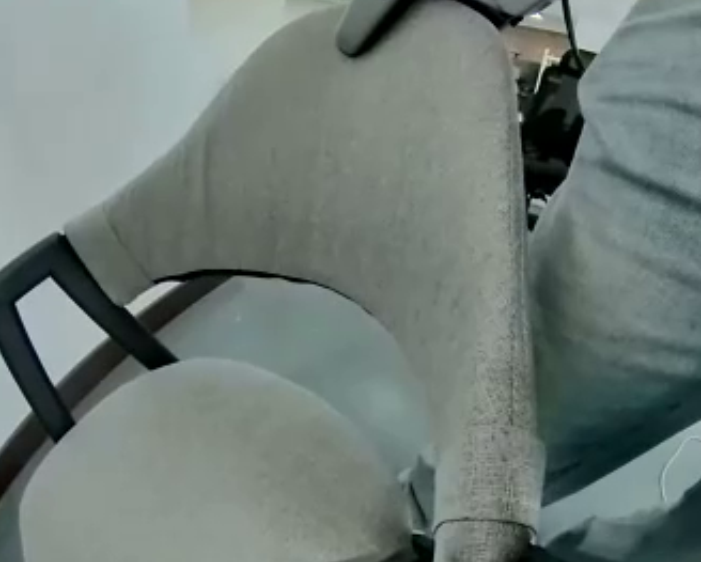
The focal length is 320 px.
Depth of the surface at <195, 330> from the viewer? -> 118 centimetres.
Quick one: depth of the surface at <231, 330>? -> 116 centimetres.
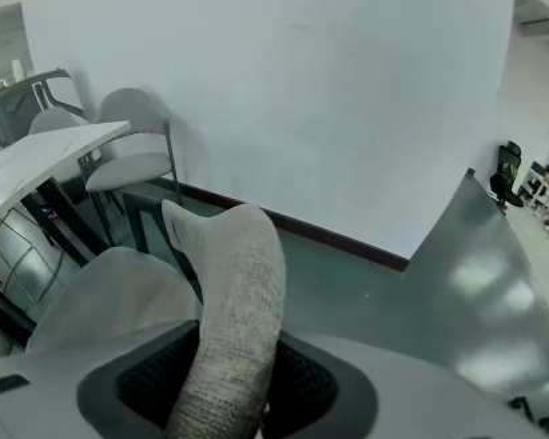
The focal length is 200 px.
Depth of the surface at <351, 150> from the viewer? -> 85 centimetres.
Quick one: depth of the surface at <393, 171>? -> 84 centimetres.
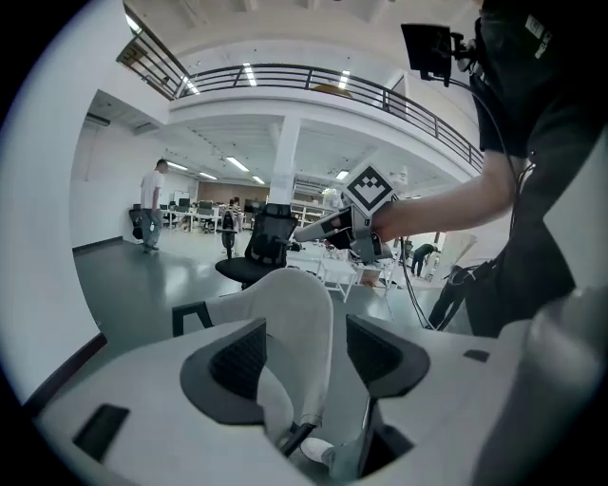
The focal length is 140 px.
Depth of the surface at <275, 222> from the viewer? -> 160 centimetres.
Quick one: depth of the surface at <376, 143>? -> 178 centimetres.
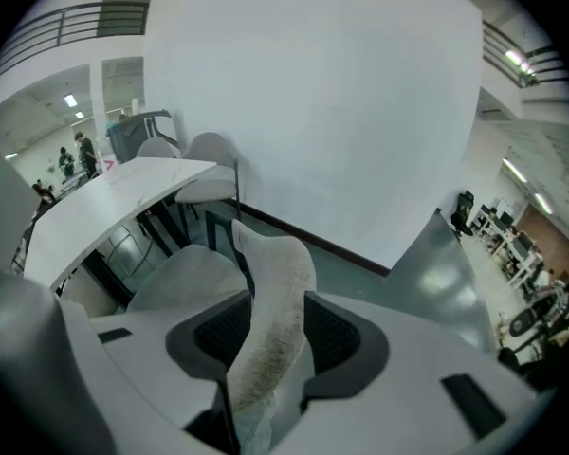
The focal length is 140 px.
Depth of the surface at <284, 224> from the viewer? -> 127 centimetres.
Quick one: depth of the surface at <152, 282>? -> 31 centimetres.
